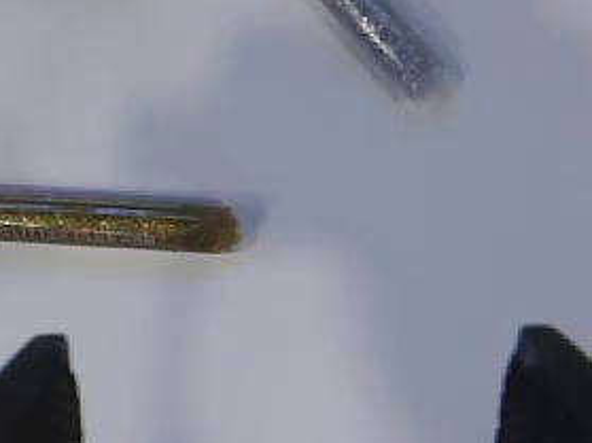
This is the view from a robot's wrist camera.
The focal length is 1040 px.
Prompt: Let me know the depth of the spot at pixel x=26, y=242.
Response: Roughly 30.8 centimeters.

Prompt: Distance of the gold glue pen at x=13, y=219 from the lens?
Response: Roughly 29.8 centimeters.

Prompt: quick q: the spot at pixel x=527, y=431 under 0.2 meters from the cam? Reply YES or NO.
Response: YES.

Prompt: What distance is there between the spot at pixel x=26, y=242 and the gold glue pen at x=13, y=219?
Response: Roughly 1.2 centimeters.

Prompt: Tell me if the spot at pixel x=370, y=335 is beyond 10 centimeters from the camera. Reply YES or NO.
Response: YES.

